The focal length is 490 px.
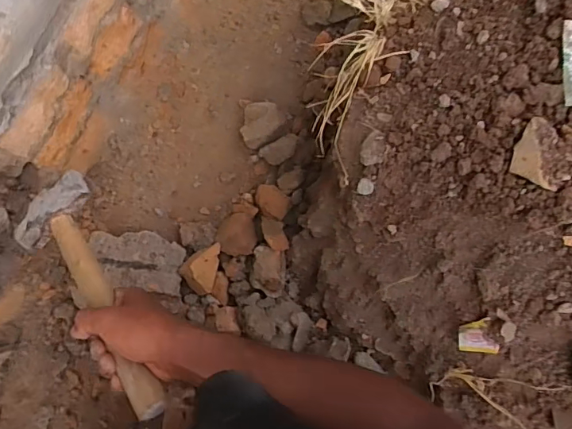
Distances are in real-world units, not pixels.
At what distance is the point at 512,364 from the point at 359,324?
0.170 meters

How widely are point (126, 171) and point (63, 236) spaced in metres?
0.204

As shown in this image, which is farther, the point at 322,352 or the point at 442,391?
the point at 322,352

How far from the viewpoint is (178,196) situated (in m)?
0.718

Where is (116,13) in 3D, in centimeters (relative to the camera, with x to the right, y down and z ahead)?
(-21.1, -25.0, 60.3)

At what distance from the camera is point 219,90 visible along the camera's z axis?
2.436 ft

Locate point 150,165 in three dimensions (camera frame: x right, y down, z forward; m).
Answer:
(-0.201, -0.072, 0.719)

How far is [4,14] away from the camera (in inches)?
17.15

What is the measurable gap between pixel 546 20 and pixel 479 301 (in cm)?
27.3

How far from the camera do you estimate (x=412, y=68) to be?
1.703 ft

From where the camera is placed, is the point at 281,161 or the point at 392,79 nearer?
the point at 392,79

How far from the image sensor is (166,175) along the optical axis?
72.1 centimetres

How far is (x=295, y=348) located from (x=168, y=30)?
1.629 feet

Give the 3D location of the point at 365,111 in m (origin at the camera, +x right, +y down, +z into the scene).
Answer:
(0.088, -0.113, 0.542)

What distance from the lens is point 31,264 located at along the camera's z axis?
0.668 metres

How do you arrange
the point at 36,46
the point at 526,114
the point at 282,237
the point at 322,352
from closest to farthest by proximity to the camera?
1. the point at 526,114
2. the point at 36,46
3. the point at 322,352
4. the point at 282,237

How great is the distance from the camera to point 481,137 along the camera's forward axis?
456 mm

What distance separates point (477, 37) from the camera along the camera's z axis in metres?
0.488

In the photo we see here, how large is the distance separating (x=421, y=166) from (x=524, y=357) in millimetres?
201

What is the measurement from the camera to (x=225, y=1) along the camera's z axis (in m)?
0.749

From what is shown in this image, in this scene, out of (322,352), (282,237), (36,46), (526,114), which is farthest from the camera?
(282,237)

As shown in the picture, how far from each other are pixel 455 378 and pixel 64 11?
0.555 metres

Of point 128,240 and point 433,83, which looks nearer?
point 433,83
